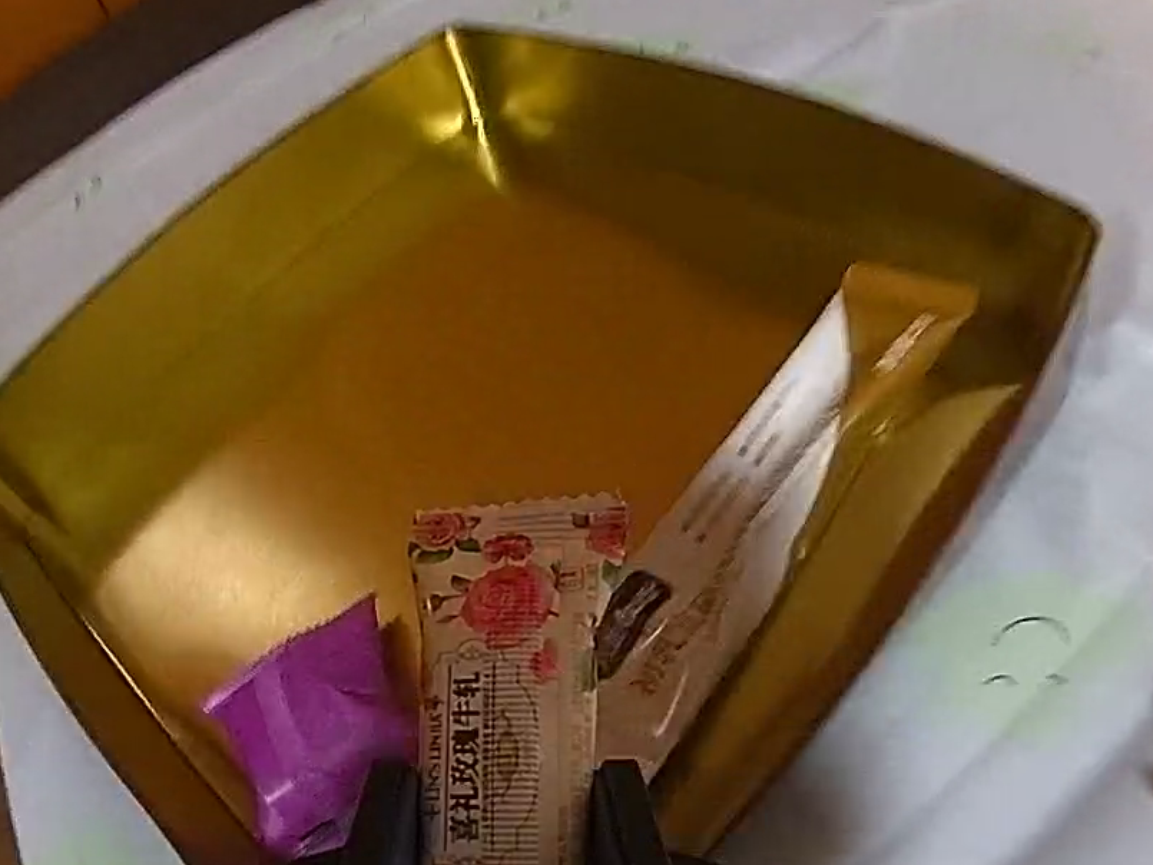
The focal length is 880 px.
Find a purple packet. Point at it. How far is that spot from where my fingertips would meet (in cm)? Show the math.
Where the fingertips would meet: pixel (505, 791), depth ≈ 12.9 cm
Purple packet: pixel (307, 716), depth ≈ 20.0 cm
Ahead = object depth − fingertip depth = 20.0 − 12.9 = 7.1 cm
Right of the fingertips ≈ -4.6 cm
Down from the fingertips ≈ 0.3 cm
Straight-line distance = √(ahead² + right² + down²) = √(7.1² + (-4.6)² + 0.3²) = 8.5 cm
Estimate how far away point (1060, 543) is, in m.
0.197
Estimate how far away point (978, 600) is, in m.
0.196
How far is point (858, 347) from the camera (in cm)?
22.8
